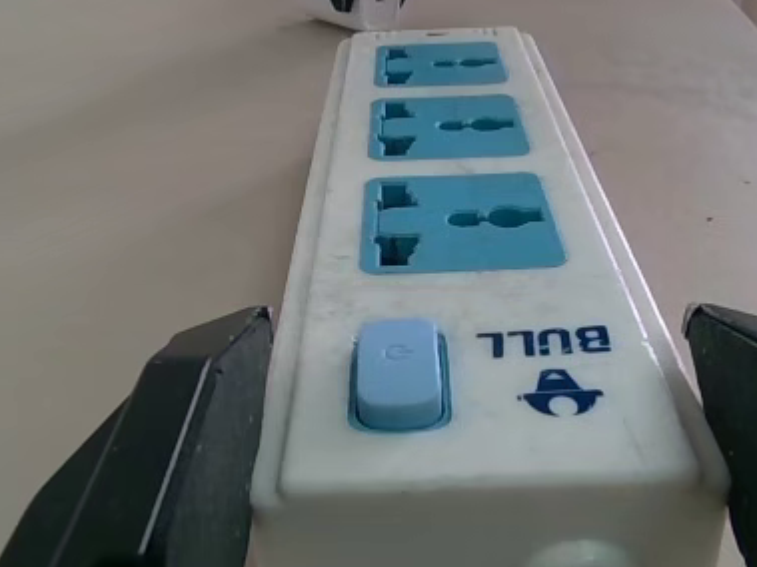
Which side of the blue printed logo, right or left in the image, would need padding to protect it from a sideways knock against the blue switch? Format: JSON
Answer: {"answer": "left"}
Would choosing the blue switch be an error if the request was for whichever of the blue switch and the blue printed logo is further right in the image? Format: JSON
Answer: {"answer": "yes"}
